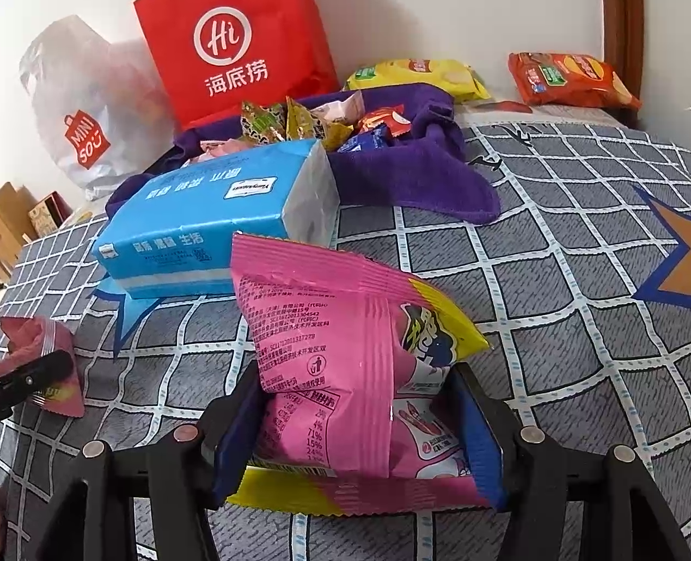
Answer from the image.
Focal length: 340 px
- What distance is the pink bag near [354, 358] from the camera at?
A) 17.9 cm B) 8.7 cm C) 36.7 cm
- B)
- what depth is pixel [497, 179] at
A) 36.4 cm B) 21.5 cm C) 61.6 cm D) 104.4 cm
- B)
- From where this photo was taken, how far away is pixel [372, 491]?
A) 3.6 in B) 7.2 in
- A)
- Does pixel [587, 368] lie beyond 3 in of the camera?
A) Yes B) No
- A)
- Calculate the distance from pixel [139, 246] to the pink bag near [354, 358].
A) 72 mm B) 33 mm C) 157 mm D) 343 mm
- C)
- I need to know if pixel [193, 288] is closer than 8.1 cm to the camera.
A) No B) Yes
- A)
